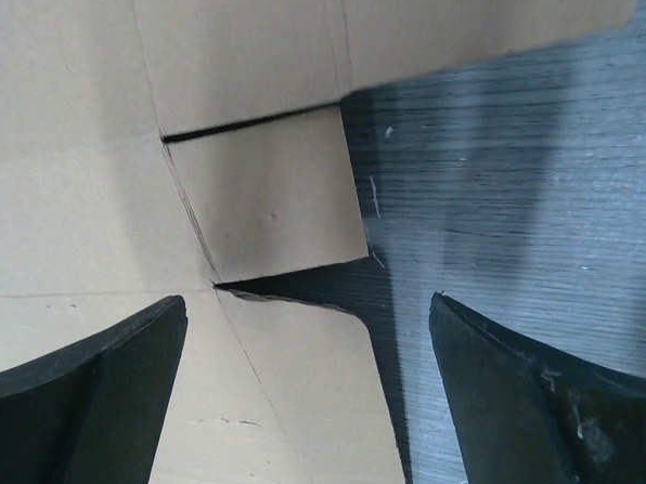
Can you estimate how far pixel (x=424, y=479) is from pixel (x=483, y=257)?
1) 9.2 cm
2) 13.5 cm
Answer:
2
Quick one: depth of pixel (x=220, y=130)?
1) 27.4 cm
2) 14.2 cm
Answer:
2
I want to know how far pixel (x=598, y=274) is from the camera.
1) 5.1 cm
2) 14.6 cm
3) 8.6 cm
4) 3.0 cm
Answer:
2
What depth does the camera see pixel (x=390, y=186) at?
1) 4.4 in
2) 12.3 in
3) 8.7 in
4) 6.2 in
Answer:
4
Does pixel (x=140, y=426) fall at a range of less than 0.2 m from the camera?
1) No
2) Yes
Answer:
2
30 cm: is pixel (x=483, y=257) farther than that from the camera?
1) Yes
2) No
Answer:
2
